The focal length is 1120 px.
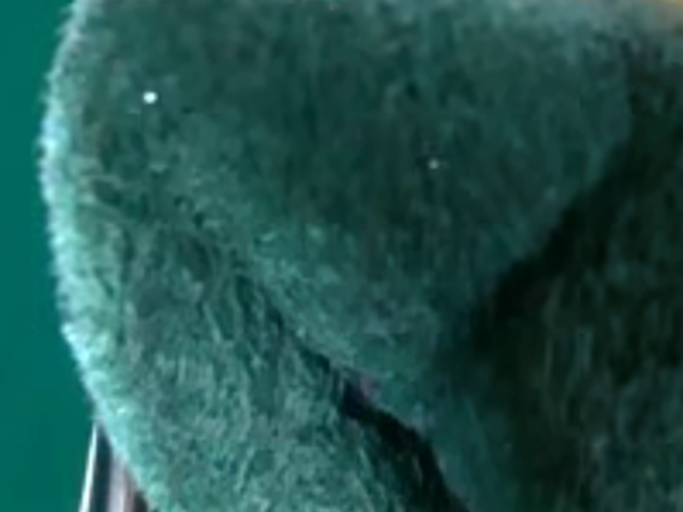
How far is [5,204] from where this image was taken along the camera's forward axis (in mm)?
208

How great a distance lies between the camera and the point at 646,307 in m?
0.065

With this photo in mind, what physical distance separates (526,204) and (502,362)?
11 millimetres

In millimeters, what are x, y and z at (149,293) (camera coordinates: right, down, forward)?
(-11, 2, 70)

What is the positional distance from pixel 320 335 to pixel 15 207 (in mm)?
148

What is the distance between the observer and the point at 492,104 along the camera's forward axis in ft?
0.201

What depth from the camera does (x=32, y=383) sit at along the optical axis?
218mm

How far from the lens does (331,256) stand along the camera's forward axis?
0.067 metres

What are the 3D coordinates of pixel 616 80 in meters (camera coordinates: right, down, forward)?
(0.015, -0.010, 0.060)

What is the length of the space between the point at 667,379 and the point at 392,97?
0.93 inches

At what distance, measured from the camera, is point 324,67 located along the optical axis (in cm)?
6.2

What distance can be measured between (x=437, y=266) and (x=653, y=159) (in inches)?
0.56

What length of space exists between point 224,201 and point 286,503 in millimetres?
20

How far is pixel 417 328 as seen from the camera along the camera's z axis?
69 mm

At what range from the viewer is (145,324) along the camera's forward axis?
0.070 m

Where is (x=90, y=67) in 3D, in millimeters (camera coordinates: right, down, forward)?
(-13, -10, 66)

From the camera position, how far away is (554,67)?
0.197 feet
